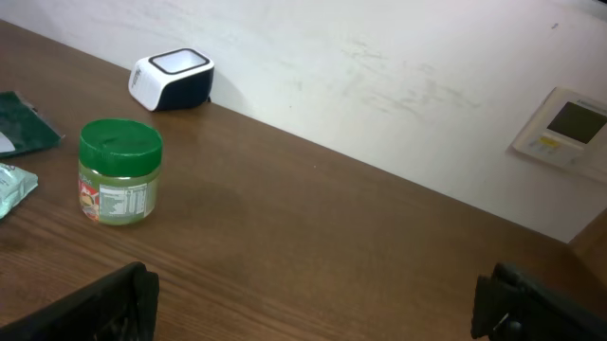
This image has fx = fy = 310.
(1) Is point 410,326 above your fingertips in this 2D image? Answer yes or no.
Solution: No.
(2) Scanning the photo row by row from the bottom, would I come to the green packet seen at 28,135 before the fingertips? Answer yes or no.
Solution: No.
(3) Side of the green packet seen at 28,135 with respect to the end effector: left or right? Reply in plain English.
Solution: From the hand's current position, the green packet seen at 28,135 is to the left.
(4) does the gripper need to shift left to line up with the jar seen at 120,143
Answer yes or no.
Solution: Yes
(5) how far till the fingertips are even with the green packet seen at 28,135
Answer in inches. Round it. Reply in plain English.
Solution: The remaining forward travel before the fingers are even with the green packet seen at 28,135 is 10 inches.
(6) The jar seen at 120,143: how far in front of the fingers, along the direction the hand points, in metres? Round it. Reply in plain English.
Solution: The forward distance from the fingertips along the gripper's pointing direction to the jar seen at 120,143 is 0.18 metres.
